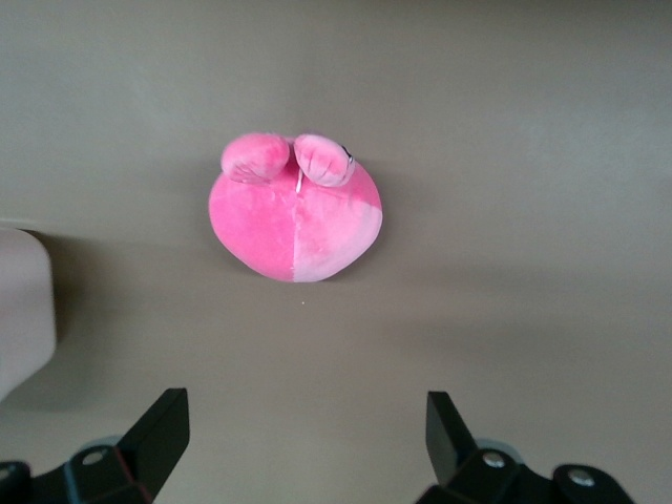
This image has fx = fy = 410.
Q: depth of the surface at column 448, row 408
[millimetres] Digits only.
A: 131
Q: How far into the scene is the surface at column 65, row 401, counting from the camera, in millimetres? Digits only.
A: 569
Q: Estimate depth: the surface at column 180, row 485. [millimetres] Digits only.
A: 594
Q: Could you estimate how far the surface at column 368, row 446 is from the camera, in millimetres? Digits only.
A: 579
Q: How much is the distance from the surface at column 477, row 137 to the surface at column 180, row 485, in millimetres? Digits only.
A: 639
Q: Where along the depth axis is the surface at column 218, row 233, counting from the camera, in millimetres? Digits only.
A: 438
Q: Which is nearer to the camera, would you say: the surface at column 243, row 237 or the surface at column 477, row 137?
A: surface at column 243, row 237
